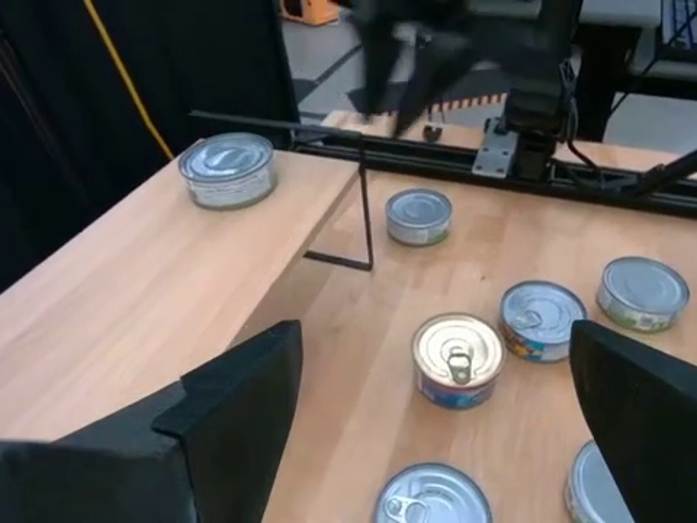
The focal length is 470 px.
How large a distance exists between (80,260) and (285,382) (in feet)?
1.225

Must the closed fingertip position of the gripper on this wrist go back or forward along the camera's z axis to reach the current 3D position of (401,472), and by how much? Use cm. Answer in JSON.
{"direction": "forward", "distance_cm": 25.2}

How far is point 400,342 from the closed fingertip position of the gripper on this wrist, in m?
0.392

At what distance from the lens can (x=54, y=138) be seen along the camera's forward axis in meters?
1.656

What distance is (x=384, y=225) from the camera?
2.106ft

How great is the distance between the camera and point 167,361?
12.43 inches

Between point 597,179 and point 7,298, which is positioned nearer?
point 7,298

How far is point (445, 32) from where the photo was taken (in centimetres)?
30.9

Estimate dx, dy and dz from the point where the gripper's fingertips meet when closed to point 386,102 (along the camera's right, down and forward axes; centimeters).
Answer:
(1.1, -14.4, 25.7)

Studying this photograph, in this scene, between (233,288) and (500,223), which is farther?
(500,223)

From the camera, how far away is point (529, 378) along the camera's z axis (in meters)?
0.443

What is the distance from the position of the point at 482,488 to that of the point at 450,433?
0.175ft

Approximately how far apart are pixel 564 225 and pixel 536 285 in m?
0.166

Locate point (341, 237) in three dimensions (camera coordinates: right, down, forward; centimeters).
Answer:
(-0.7, -3.2, 63.1)

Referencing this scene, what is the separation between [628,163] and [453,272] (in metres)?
0.388

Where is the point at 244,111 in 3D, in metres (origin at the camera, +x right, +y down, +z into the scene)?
(-0.409, -0.599, 1.918)

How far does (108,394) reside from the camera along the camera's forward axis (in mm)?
301

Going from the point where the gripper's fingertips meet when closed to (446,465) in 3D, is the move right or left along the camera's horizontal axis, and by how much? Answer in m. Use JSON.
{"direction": "right", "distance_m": 0.057}

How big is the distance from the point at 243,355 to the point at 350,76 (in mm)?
3490

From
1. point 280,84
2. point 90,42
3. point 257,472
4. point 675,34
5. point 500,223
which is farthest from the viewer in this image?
point 280,84

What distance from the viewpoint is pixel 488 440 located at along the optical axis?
40.1 centimetres

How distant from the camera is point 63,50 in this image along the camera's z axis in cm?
158.8

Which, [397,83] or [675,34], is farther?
[675,34]

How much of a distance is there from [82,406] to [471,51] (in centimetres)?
32.8

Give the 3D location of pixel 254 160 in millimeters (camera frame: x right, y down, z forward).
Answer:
(-82, -89, 425)

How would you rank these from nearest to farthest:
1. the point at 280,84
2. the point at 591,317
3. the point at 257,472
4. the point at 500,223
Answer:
the point at 257,472
the point at 591,317
the point at 500,223
the point at 280,84

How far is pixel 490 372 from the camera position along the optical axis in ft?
1.335
